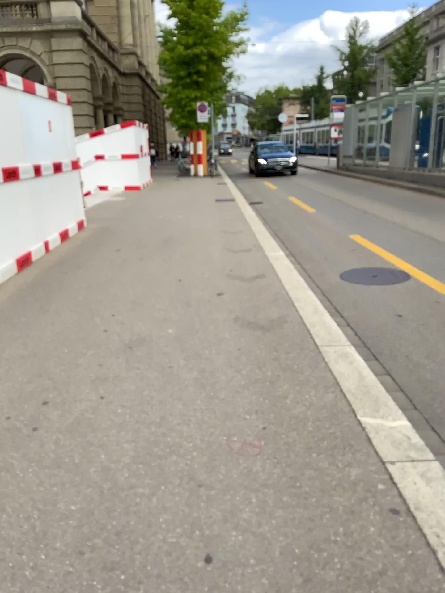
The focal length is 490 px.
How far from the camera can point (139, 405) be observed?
265 cm

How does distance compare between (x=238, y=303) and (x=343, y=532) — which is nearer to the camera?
(x=343, y=532)

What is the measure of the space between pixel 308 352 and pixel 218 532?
1772mm

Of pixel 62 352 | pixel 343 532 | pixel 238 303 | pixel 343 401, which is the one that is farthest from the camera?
pixel 238 303

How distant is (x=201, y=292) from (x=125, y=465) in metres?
2.61

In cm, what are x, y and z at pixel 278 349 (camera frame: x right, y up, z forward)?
(38, -38, 340)

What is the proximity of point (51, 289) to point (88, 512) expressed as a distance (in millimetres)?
3252

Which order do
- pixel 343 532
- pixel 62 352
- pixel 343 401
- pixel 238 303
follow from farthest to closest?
pixel 238 303
pixel 62 352
pixel 343 401
pixel 343 532

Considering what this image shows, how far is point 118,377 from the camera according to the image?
9.69 ft

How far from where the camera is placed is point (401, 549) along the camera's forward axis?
1725 mm

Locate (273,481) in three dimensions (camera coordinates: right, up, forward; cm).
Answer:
(21, -79, 206)

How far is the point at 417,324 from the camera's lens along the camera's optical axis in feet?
13.1

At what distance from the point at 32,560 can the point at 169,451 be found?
734 mm

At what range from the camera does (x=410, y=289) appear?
4840mm

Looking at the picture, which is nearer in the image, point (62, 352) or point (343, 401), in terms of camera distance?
point (343, 401)

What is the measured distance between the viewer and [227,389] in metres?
2.83

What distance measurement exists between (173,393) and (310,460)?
2.95 ft

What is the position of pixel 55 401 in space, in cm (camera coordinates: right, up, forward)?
(-92, -58, 269)

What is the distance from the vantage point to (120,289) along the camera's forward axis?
15.5 feet

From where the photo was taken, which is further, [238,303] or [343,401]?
[238,303]

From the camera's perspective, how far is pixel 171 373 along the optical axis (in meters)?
3.02

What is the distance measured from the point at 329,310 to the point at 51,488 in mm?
2848

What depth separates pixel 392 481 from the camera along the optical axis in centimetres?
207
